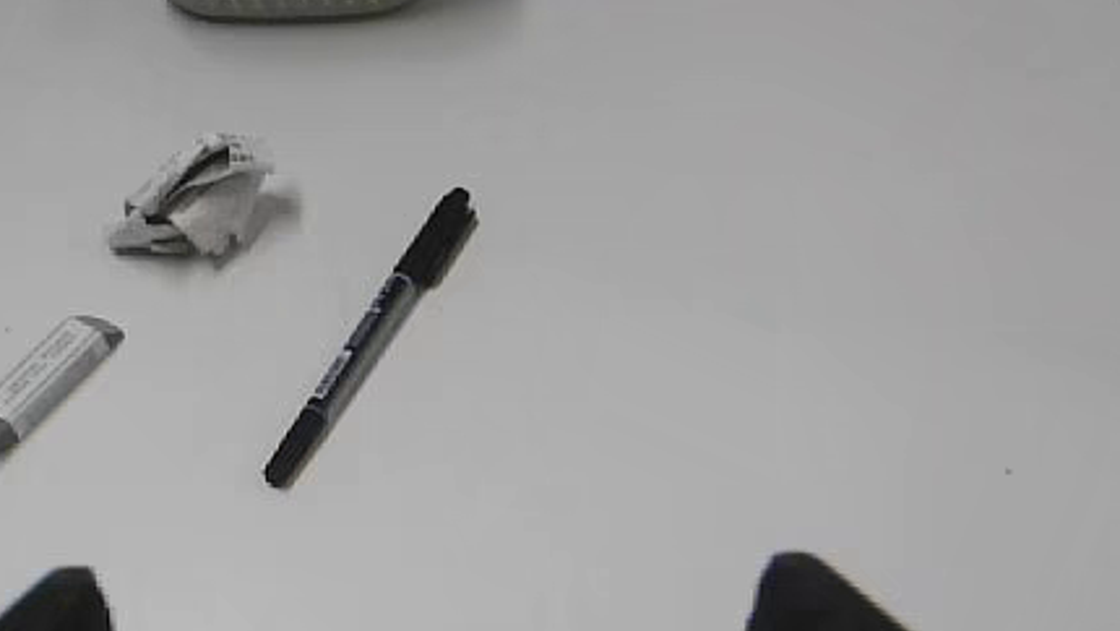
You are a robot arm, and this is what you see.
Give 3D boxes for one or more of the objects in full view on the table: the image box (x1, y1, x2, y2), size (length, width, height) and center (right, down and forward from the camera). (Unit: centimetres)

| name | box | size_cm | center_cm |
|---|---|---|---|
| crumpled paper | [107, 133, 273, 258] | [6.0, 2.9, 3.3] | [-13.0, -3.7, 45.0] |

